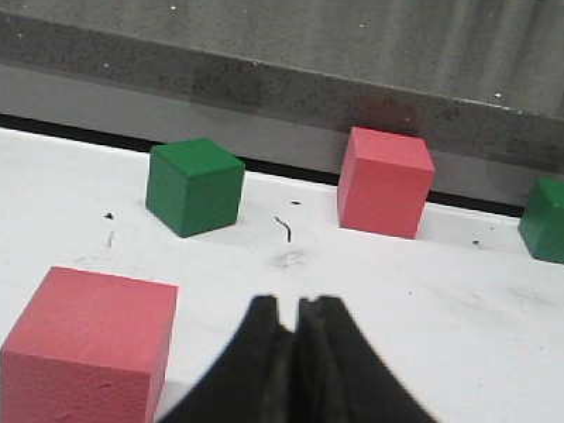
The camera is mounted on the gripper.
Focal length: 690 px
Prompt: Farther one, pixel (141,295) or the smaller red cube @ (387,181)?
Response: smaller red cube @ (387,181)

Prompt: Farther one, the large red cube @ (88,365) or the green cube @ (193,186)?
Response: green cube

Prompt: Farther one, pixel (247,405) or pixel (347,127)?
Response: pixel (347,127)

Prompt: Farther one, pixel (7,233) or pixel (254,100)?
Response: pixel (254,100)

Prompt: Quick check: how far is the large red cube @ (88,365) from the smaller red cube @ (387,181)? In cm, please. A rough figure will do. Number only.
Response: 29

Prompt: Work out how far pixel (7,233) is from the green cube @ (193,186). In cm, please. A rough figure will do. Number only.
Response: 12

Prompt: In this picture, how far from the camera is pixel (515,191)? In cm, please. A rough figure will do. Number only.
Response: 59

